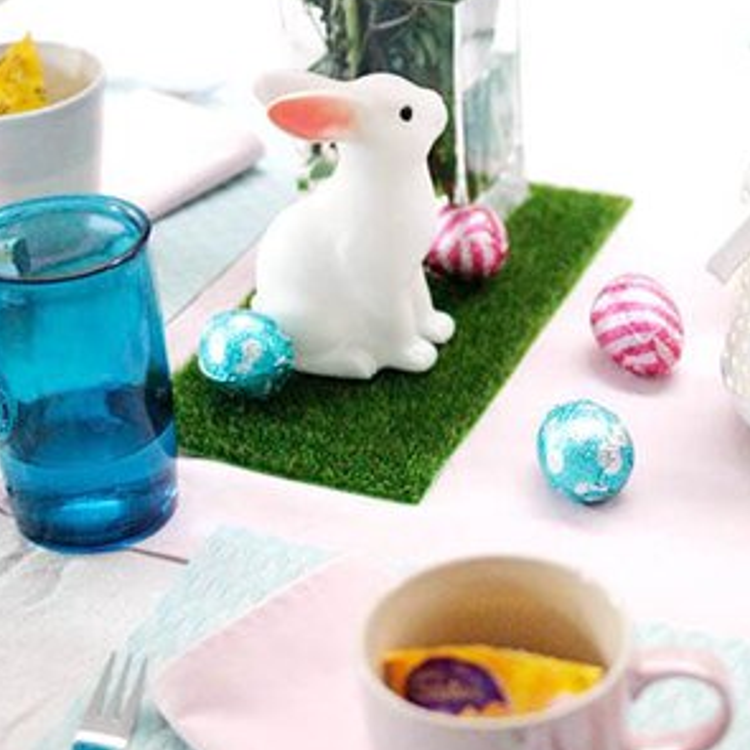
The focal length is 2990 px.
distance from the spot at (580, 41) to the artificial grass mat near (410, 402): 0.4 metres
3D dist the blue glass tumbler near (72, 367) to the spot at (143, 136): 0.3 metres
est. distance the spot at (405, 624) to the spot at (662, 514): 0.2 metres
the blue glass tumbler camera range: 1.2 metres
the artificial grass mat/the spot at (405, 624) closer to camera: The spot at (405, 624)
